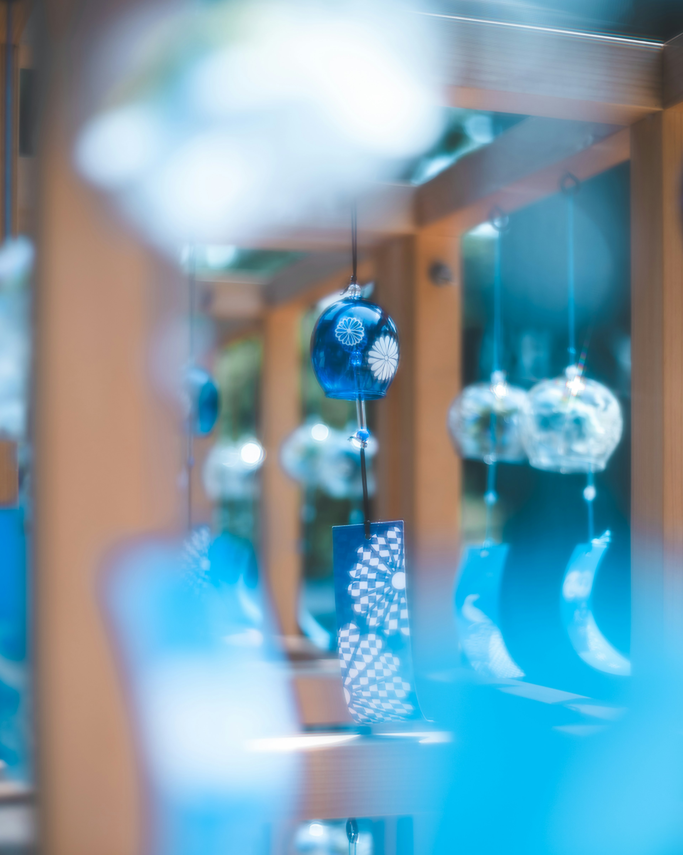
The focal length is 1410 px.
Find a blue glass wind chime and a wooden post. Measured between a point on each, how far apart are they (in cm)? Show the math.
Blue glass wind chime: pixel (366, 544), depth: about 103.3 cm
Wooden post: pixel (90, 497), depth: about 80.3 cm
Offset across the image: about 16.7 cm
Depth offset = 103.3 - 80.3 = 23.0 cm
Distance = sqrt(offset across the image^2 + depth offset^2) = sqrt(16.7^2 + 23.0^2) = 28.4 cm
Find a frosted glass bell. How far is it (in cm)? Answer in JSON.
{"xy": [354, 349], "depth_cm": 105.6}
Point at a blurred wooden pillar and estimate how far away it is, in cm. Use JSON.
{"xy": [424, 427], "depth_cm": 153.7}
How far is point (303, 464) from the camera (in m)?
1.832
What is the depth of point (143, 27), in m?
0.807
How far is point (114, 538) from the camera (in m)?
0.806
